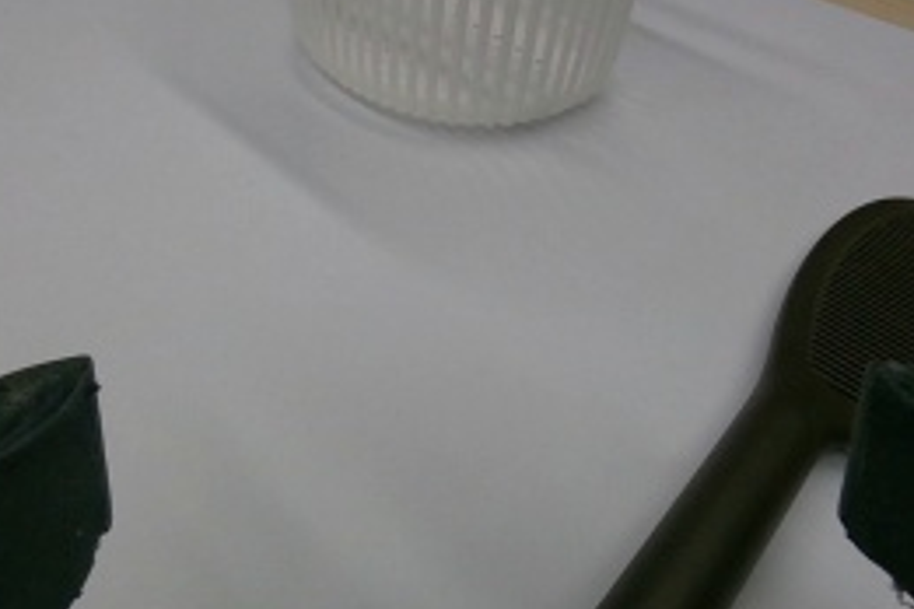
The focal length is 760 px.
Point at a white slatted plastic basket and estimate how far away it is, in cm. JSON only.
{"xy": [467, 5], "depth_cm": 22.1}
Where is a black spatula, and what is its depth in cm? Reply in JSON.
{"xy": [754, 495], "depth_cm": 15.2}
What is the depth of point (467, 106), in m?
0.247
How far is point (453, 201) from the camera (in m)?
0.234
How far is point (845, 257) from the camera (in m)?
0.209
